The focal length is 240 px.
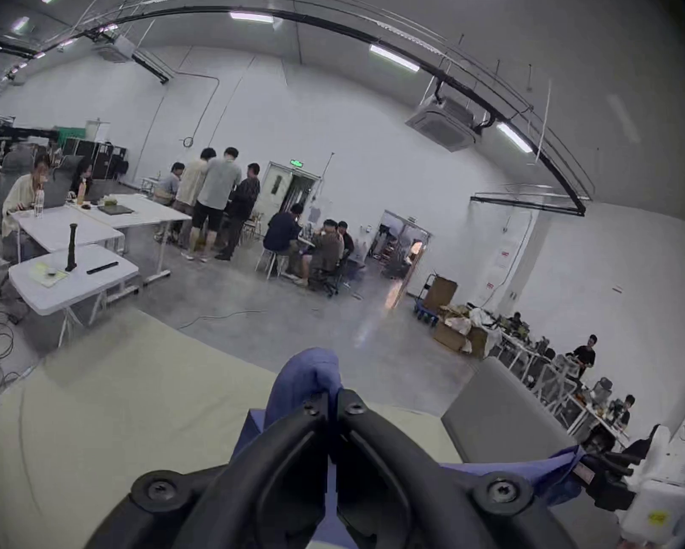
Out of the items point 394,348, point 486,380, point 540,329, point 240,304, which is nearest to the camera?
point 486,380

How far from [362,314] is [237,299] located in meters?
2.211

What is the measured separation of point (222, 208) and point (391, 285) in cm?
580.9

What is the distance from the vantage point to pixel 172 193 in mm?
3415

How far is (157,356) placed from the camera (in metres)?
0.818

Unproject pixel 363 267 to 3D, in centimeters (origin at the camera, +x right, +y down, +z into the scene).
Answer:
(53.7, -18.5, 628.4)

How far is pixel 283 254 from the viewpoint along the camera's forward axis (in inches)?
149.93

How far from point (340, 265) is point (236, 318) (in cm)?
265.8

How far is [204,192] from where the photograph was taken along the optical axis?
2899 mm

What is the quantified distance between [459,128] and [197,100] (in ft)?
23.908

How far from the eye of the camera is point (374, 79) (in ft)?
17.299

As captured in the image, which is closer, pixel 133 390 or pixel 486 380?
pixel 133 390

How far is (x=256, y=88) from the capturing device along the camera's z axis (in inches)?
215.79

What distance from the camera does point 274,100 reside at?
18.582 feet

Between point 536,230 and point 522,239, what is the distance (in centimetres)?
56.6

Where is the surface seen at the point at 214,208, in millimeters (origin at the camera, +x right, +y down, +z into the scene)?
(-1821, -961, 3068)

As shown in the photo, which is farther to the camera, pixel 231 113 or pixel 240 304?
pixel 231 113

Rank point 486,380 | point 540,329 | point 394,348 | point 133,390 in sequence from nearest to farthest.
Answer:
point 133,390
point 486,380
point 394,348
point 540,329

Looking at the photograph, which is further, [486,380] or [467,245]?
[467,245]

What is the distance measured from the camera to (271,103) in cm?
568.0

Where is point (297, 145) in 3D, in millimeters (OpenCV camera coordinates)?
(-1224, -3622, 6125)

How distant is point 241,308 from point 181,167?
3.088 meters

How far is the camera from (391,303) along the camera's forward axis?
19.176 feet
